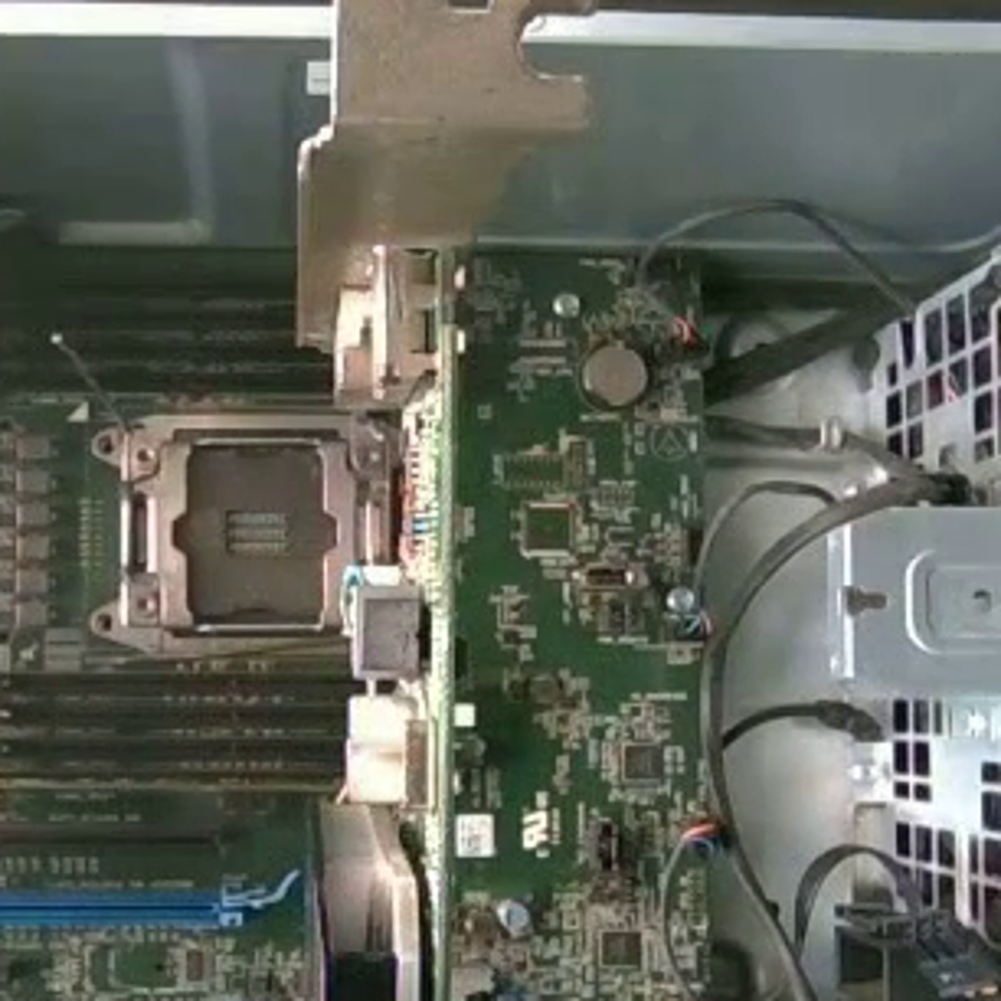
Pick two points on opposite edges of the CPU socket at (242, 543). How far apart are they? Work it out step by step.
Real size ≈ 7.4 cm
Edges: (242, 413), (242, 649)
Apparent size = 649 − 413 = 236 px
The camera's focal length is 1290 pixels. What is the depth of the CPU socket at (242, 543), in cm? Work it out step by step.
Depth = focal length × real size / apparent size = 1290 × 7.4 / 236 = 40.4 cm
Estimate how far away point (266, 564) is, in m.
0.40
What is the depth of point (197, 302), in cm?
40.6
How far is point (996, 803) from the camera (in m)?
0.36
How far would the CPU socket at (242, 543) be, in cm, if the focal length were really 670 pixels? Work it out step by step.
Depth = focal length × real size / apparent size = 670 × 7.4 / 236 = 21.0 cm
